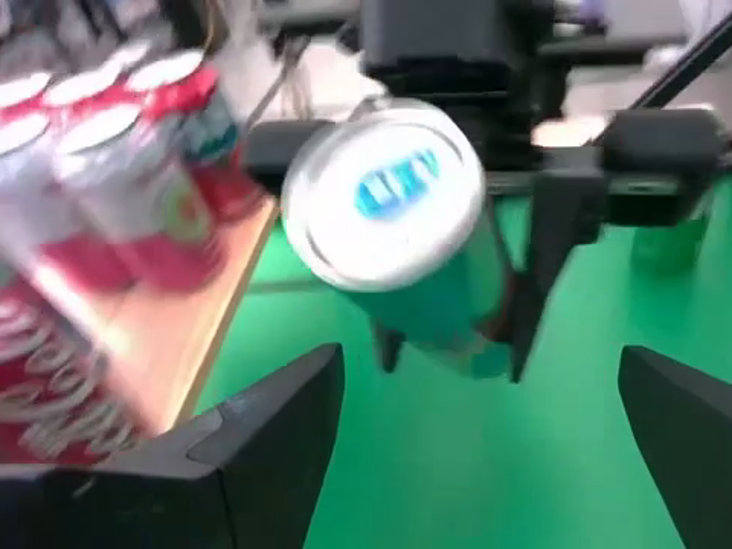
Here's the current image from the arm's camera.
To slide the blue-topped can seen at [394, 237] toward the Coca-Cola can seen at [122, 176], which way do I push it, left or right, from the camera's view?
left
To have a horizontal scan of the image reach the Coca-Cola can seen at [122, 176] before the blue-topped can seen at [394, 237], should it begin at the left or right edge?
left
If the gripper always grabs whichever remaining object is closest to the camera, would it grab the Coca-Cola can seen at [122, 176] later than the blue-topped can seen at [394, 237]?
yes
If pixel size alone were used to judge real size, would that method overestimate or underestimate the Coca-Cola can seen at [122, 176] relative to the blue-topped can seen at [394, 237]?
underestimate
